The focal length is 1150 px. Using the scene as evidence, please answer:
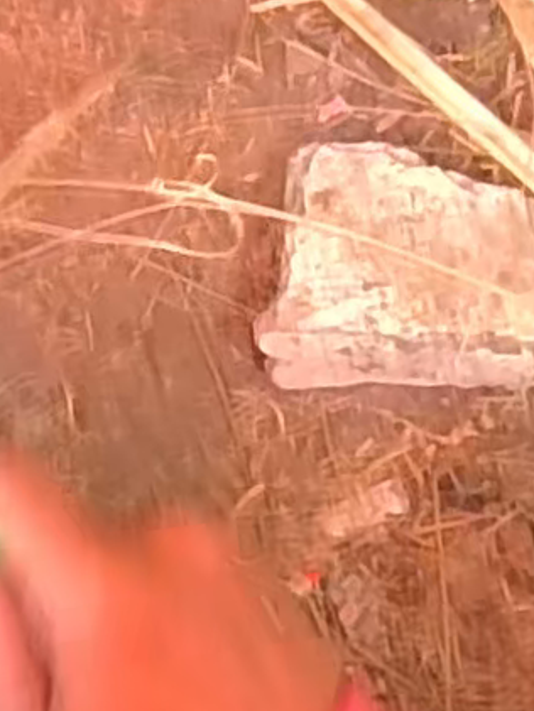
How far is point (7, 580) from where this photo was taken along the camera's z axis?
0.929ft

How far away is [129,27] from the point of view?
38.15 inches

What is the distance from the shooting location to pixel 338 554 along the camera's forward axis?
812 millimetres

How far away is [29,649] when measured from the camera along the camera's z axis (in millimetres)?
282

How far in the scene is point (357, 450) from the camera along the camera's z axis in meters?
0.836

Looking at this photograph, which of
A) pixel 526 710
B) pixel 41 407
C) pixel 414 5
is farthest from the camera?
pixel 414 5

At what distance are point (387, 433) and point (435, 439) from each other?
0.113ft

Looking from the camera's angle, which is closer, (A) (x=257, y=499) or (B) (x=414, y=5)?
(A) (x=257, y=499)

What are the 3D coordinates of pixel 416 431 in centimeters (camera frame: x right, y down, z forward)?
(10.8, 5.4, 83.9)

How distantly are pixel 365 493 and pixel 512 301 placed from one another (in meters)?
0.173

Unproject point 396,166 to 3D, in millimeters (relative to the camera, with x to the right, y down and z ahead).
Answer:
(94, -138, 827)

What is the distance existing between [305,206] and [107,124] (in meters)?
0.223

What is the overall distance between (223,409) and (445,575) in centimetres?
19.5

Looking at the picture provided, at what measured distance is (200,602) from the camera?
0.912 ft

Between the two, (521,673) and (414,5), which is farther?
(414,5)

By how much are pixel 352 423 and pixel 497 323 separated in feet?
0.463

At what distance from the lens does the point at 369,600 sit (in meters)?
0.802

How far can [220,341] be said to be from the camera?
0.868m

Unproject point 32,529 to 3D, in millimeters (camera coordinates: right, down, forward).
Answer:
(-56, 42, 283)

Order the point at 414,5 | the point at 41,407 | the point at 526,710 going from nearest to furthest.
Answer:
the point at 526,710
the point at 41,407
the point at 414,5

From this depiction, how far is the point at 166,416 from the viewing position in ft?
2.803

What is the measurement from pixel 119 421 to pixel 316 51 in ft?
1.135

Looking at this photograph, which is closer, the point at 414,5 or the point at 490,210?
the point at 490,210
